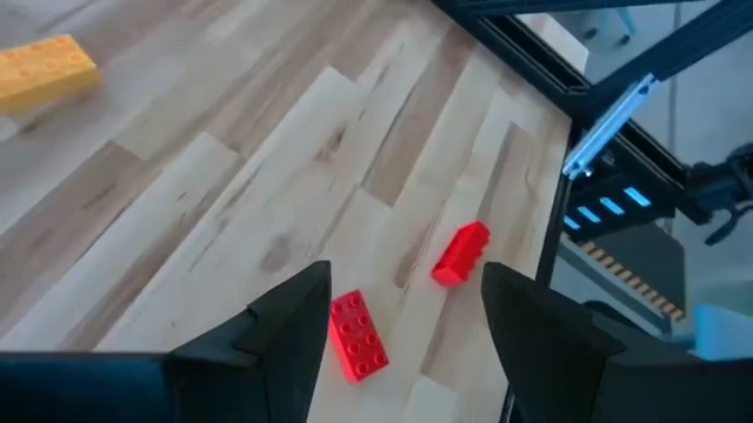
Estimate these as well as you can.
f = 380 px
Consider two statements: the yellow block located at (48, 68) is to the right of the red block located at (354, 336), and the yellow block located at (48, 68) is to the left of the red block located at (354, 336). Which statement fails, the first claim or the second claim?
the first claim

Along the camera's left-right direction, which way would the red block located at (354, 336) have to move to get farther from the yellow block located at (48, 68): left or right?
right

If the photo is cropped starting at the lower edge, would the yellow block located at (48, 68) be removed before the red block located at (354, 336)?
no

